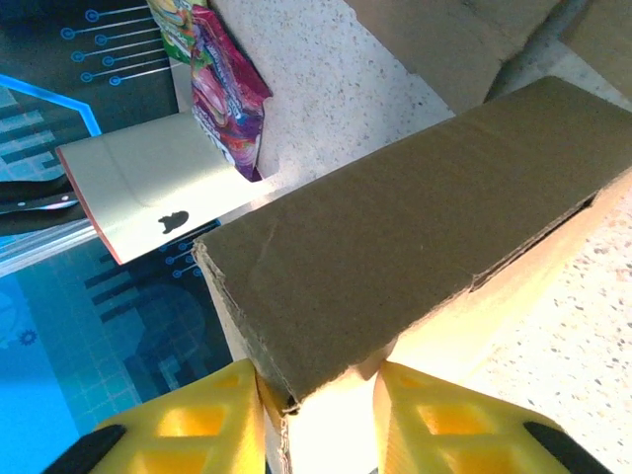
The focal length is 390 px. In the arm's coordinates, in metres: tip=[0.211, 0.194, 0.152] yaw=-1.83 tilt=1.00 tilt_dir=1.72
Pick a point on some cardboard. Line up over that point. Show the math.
Cardboard: at (411, 254)
Spot straight below the gripper: (472, 281)
Gap right in the image ≈ -0.009 m
Gap up in the image ≈ 0.017 m
Image right, in the arm's axes = (cos(yaw), sin(yaw)) = (cos(-1.83), sin(-1.83)) = (-0.256, -0.967)
Image up, in the arm's axes = (-sin(yaw), cos(yaw)) = (0.967, -0.256)
Move = gap right · image right + gap up · image up = -0.009 · (-0.256, -0.967) + 0.017 · (0.967, -0.256) = (0.019, 0.004) m
New position = tip + move = (0.211, 0.194) + (0.019, 0.004) = (0.230, 0.198) m
Distance to move = √(0.019² + 0.004²) = 0.019 m
Lined up already (within 0.02 m)? 0.019 < 0.02, so yes
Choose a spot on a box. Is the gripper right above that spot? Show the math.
Box: at (599, 34)
Spot straight below the gripper: (472, 281)
Gap right in the image ≈ -0.033 m (measured parallel to the ground, though from here the point appears right of the landing spot)
Gap up in the image ≈ 0.042 m
Image right, in the arm's axes = (cos(yaw), sin(yaw)) = (cos(-1.83), sin(-1.83)) = (-0.256, -0.967)
Image up, in the arm's axes = (-sin(yaw), cos(yaw)) = (0.967, -0.256)
Move = gap right · image right + gap up · image up = -0.033 · (-0.256, -0.967) + 0.042 · (0.967, -0.256) = (0.049, 0.021) m
New position = tip + move = (0.211, 0.194) + (0.049, 0.021) = (0.260, 0.215) m
Distance to move = √(0.049² + 0.021²) = 0.053 m
Lined up (within 0.02 m)? 0.053 ≥ 0.02, so no
